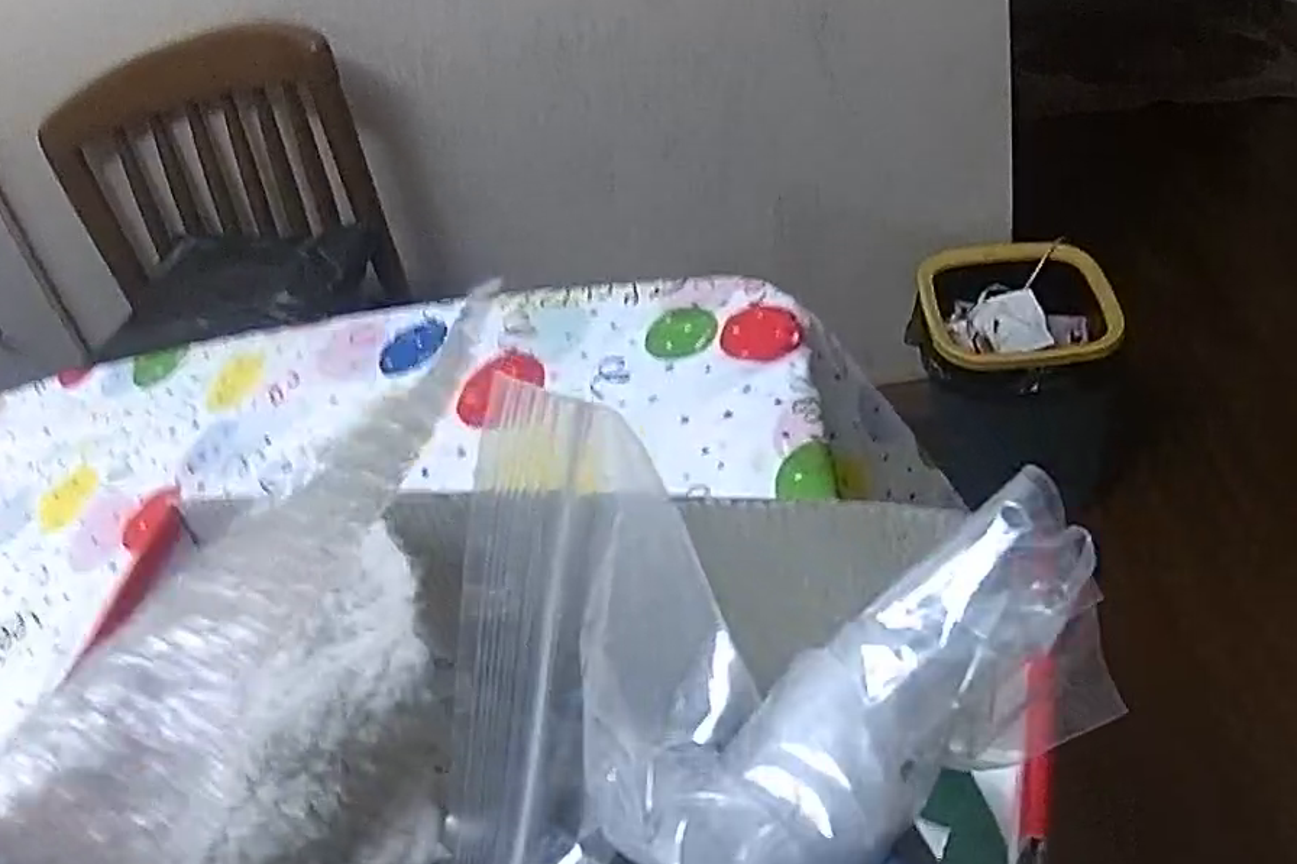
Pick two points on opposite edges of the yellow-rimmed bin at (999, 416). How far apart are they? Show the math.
Physical size: about 23.2 cm
Edges: (924, 368), (1119, 380)
Size in the image = sqrt((1119 - 924)^2 + (380 - 368)^2) = 195 px
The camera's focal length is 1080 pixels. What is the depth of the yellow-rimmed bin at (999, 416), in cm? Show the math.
Depth = focal length * physical size / size in the image = 1080 * 23.2 / 195 = 128.5 cm
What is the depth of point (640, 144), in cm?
116.6
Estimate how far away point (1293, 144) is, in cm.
193.6
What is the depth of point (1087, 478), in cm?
131.8
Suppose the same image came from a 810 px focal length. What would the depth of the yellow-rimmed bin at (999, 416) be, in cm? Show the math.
Depth = focal length * physical size / size in the image = 810 * 23.2 / 195 = 96.4 cm
